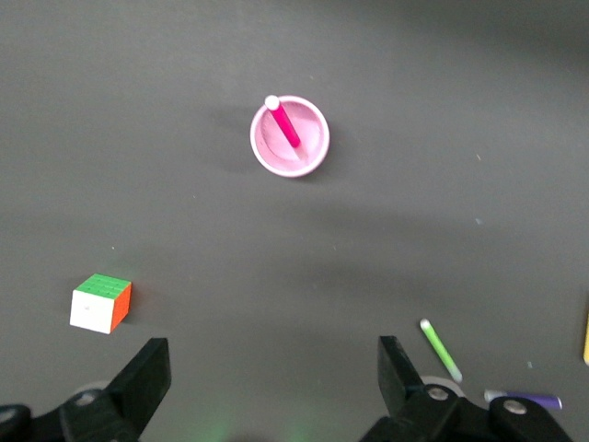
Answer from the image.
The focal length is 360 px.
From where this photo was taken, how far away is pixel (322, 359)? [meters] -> 0.609 m
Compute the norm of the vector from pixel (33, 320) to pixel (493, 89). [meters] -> 0.800 m
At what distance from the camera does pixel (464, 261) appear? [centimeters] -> 55.2 cm
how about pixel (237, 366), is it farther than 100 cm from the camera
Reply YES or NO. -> NO
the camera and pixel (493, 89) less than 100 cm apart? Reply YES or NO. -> YES
